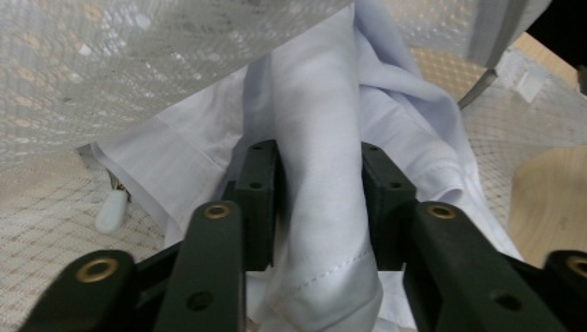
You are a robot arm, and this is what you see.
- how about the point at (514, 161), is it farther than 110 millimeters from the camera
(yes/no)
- yes
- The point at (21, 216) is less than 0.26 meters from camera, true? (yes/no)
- yes
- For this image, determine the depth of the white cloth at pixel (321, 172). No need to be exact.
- ~7 centimeters
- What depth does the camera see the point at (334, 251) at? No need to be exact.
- ~7 centimeters
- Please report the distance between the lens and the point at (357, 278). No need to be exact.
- ~7 centimeters
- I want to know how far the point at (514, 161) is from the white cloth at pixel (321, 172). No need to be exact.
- ~22 centimeters
